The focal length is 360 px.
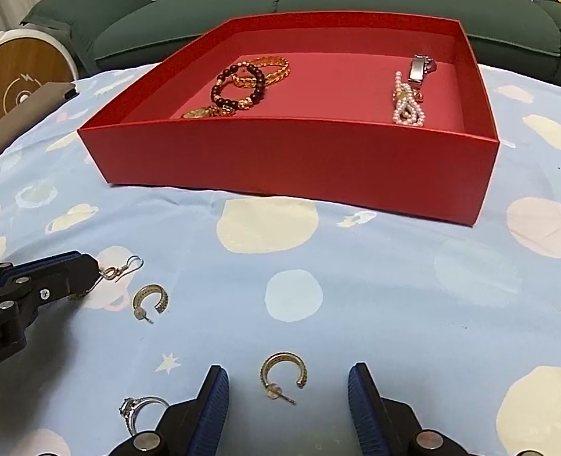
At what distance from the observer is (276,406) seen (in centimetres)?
11.6

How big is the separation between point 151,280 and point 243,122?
0.088 metres

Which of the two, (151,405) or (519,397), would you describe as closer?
(519,397)

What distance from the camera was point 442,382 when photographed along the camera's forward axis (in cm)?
11.1

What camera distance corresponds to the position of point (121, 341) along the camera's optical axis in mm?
147

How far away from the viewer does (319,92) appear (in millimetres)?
279

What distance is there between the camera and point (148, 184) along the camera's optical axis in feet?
0.733

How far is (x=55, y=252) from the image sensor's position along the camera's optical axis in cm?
20.0

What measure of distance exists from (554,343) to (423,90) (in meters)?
0.222

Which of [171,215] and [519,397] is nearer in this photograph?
[519,397]

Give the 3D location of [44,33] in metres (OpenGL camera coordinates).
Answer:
(-0.807, 0.711, -0.907)

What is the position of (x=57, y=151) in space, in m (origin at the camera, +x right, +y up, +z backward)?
(-0.228, 0.087, -0.313)

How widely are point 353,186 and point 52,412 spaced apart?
0.181m

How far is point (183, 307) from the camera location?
0.505ft

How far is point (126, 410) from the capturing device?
0.122 meters

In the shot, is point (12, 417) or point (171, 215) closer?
point (12, 417)

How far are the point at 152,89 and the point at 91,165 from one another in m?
0.081
